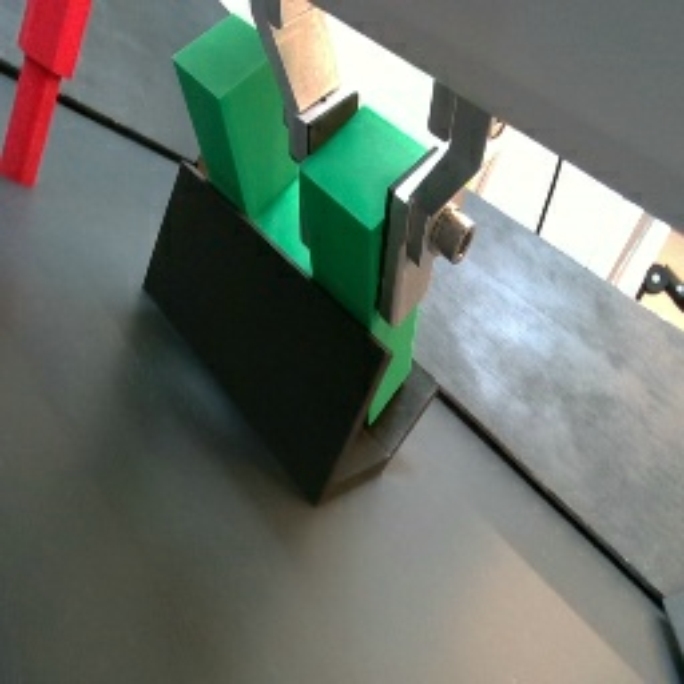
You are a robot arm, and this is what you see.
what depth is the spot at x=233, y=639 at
Somewhere near 9 cm.
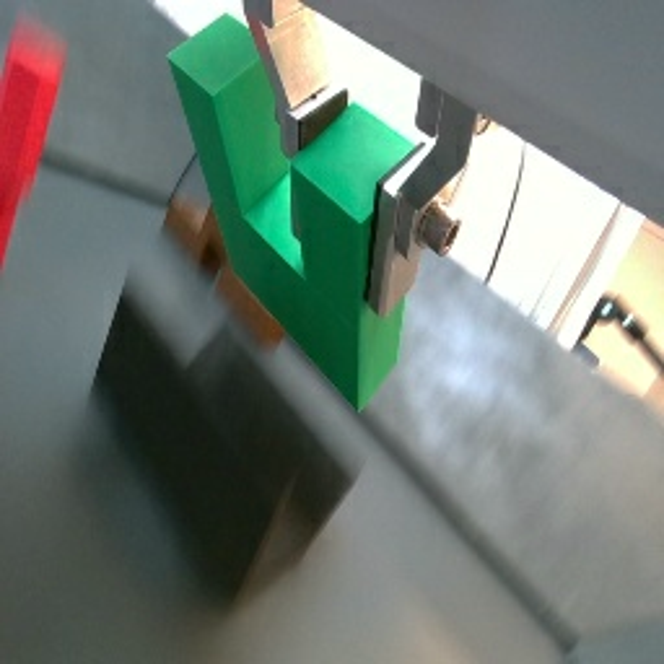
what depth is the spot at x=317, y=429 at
Somewhere near 24 cm.
